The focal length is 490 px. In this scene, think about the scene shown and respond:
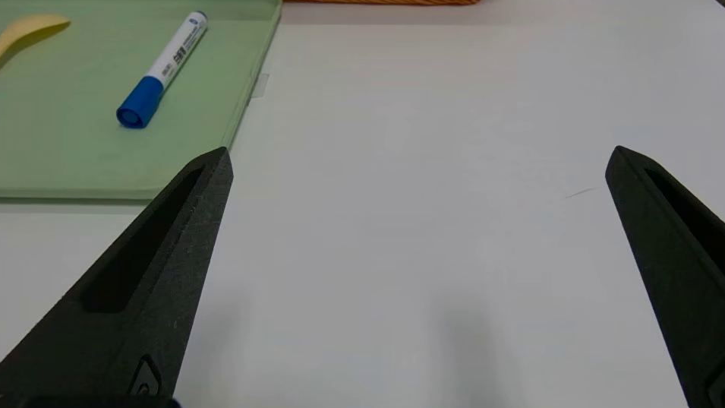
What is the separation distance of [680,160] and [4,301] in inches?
14.13

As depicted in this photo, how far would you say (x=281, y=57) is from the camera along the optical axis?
0.377 m

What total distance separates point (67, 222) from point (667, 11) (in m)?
0.500

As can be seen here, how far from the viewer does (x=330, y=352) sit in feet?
0.666

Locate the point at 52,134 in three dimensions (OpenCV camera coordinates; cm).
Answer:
(-19.2, -4.3, 30.7)

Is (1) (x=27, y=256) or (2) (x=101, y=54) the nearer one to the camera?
(1) (x=27, y=256)

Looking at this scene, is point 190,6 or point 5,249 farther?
point 190,6

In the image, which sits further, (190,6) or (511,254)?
(190,6)

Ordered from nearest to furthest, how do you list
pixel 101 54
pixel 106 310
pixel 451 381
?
pixel 106 310 < pixel 451 381 < pixel 101 54

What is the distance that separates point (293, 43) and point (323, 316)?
25.4 centimetres

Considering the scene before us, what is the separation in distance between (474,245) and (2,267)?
0.224 metres

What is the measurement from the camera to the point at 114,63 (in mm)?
368

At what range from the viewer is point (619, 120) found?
0.314 metres

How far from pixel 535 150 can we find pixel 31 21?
1.314ft

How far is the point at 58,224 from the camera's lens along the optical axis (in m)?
0.255

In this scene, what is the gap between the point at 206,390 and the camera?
19.3 cm

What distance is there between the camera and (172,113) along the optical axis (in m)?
0.322

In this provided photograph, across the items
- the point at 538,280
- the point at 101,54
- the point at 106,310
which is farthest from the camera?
the point at 101,54

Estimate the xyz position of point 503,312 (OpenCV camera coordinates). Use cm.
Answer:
(6.1, 4.7, 21.4)

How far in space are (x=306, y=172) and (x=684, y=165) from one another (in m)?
0.221

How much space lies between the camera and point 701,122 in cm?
31.1

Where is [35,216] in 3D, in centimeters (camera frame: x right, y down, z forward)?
(-17.0, 0.6, 25.9)

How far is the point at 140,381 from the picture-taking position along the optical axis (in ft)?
0.240
